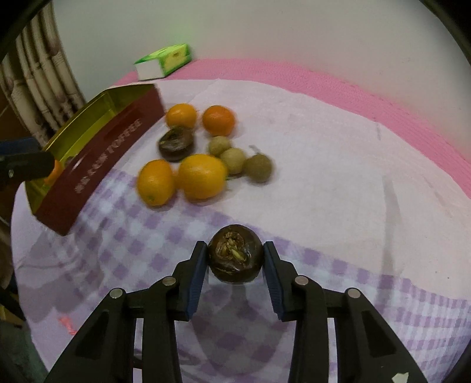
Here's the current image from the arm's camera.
<question>Determine the physical width of the dark brown round fruit at (236, 250). No need to be exact. Spell it out.</question>
<answer>Three centimetres.</answer>
<question>The cloth at (358, 209) — depth? No need to be exact. Spell it out.</question>
<answer>Fourteen centimetres.</answer>
